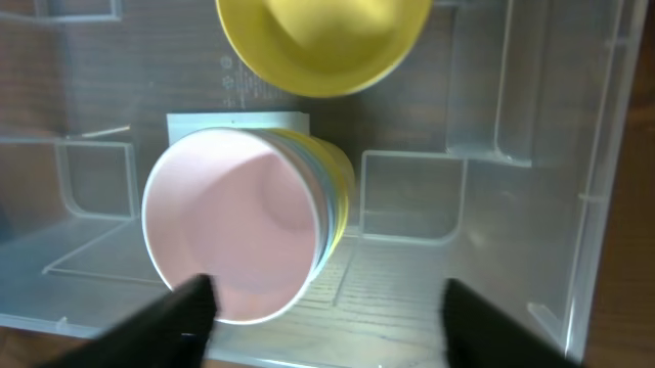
**Question:** relative position of the yellow bowl at pixel (x=321, y=46) wrt fingertips in gripper coords
**Answer:** 0.1 inches left; 2.4 inches up; 6.7 inches forward.

